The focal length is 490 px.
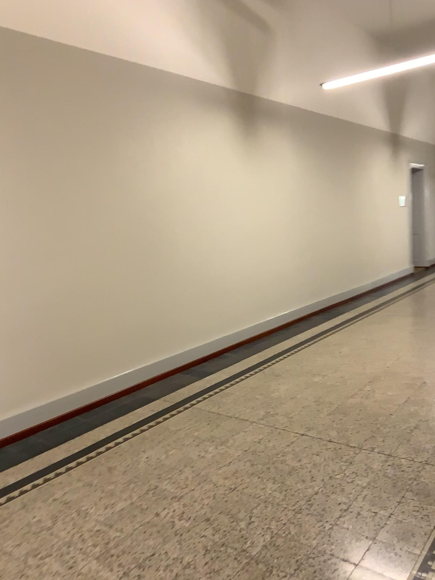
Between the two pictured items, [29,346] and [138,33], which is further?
[138,33]

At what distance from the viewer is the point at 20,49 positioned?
3.60 meters

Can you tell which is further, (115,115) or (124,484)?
(115,115)

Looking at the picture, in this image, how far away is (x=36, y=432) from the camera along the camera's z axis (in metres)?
3.66

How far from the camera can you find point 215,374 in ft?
15.6

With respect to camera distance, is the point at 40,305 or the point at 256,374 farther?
the point at 256,374

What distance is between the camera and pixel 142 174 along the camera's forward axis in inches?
181

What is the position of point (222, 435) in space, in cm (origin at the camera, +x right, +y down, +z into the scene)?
(3, 103, 342)

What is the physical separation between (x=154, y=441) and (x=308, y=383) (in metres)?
1.58

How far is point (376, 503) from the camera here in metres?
2.47

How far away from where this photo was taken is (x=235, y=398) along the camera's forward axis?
408 centimetres

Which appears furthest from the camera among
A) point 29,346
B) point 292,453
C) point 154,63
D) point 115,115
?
point 154,63

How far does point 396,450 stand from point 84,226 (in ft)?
9.54

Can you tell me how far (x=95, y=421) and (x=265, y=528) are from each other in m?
1.89

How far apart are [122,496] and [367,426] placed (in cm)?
171

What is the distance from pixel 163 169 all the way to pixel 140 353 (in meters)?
1.82

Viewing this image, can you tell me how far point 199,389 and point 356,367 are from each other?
1525mm

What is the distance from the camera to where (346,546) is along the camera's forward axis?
2178 millimetres

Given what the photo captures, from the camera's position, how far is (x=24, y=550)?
7.62 ft

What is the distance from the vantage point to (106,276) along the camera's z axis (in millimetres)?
4277

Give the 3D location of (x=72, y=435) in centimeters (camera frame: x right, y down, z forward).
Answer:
(-108, 108, 358)

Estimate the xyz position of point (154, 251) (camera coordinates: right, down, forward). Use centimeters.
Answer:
(-63, -36, 474)

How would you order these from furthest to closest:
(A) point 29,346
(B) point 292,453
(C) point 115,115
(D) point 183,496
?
(C) point 115,115 → (A) point 29,346 → (B) point 292,453 → (D) point 183,496
